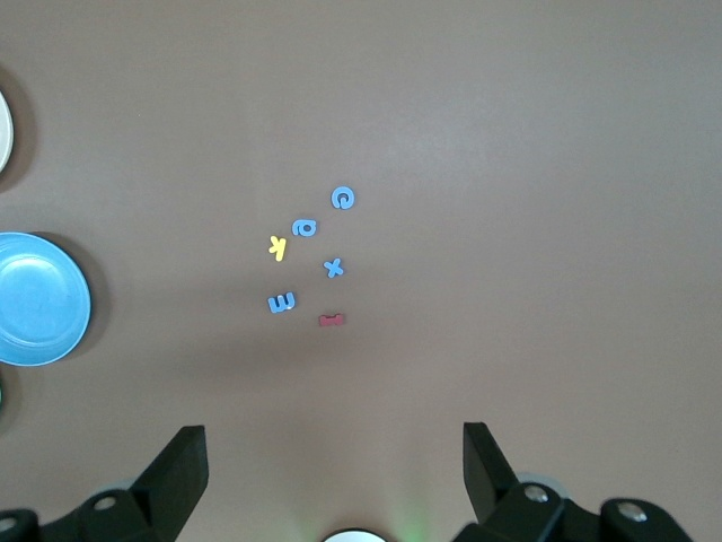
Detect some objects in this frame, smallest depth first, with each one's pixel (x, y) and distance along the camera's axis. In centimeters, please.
1. blue letter: [343, 198]; 62.2 cm
2. blue letter: [304, 227]; 62.8 cm
3. yellow letter: [278, 246]; 63.0 cm
4. blue letter: [334, 268]; 63.6 cm
5. blue plate: [45, 296]; 64.0 cm
6. blue letter: [287, 302]; 64.5 cm

